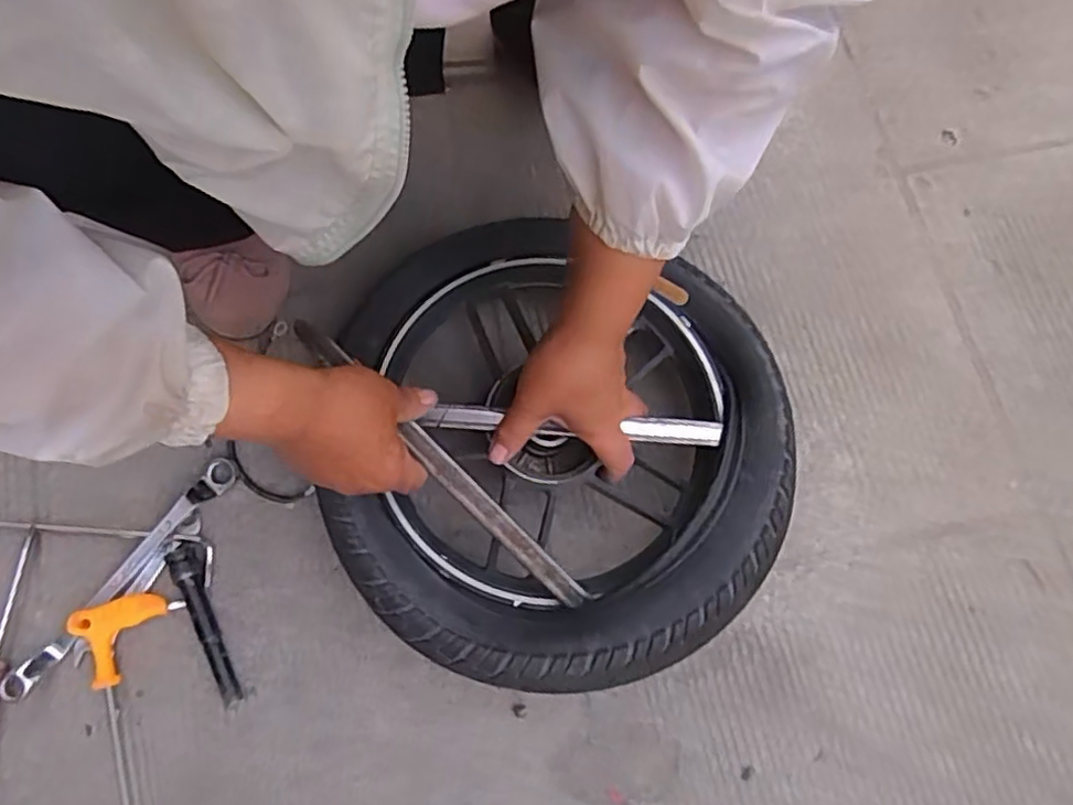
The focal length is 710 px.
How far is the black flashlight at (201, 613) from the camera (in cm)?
54.4
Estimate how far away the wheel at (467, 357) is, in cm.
53.5
